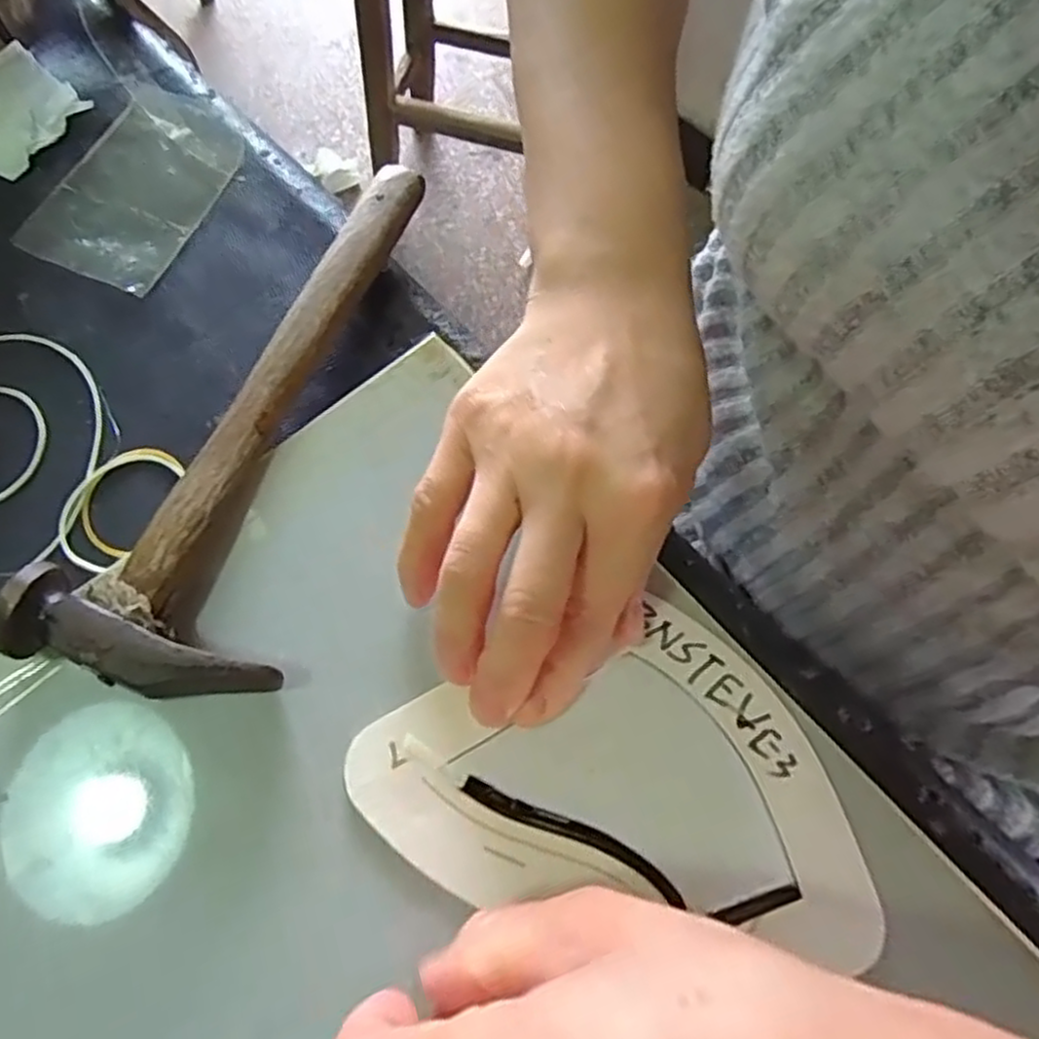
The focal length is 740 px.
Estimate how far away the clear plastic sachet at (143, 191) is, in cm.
35.6
